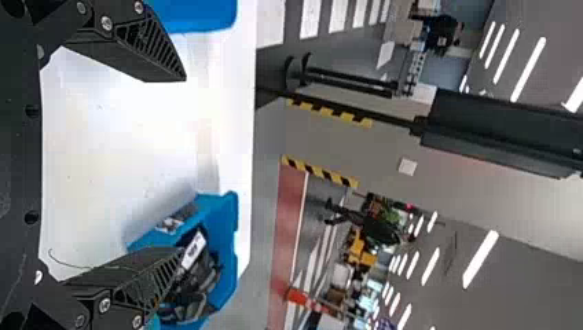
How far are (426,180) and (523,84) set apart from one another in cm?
417.8

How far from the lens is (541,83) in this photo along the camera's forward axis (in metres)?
4.45

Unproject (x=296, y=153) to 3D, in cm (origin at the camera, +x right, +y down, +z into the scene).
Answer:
(4.3, -10.3, 289.6)

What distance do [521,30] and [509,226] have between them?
20.055 ft

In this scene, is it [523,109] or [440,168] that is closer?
[523,109]

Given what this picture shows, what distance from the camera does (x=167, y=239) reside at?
47.4 cm

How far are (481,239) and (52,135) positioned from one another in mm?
5587

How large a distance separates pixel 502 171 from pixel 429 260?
568.9 centimetres

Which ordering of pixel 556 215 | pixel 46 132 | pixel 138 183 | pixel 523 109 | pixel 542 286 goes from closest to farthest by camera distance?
pixel 46 132, pixel 138 183, pixel 523 109, pixel 556 215, pixel 542 286

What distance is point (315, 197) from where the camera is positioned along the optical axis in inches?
189.12

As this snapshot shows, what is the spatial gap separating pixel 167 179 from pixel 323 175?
94.77 inches

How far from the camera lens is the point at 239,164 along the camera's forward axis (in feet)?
2.42

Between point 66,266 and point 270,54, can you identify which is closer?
point 66,266

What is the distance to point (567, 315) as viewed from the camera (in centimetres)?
266.2

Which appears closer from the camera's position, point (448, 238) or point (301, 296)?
point (301, 296)

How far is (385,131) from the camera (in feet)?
7.98

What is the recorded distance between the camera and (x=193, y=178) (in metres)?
0.58

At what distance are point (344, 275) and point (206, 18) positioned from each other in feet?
32.31

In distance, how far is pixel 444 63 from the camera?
10.80 metres

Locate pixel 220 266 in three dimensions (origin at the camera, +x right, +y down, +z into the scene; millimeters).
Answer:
(-160, 230, 667)

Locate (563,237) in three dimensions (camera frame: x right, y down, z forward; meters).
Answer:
(1.991, 0.539, 2.165)

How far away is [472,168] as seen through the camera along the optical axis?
7.393ft

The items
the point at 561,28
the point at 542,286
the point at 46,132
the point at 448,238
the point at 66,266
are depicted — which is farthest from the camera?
the point at 448,238
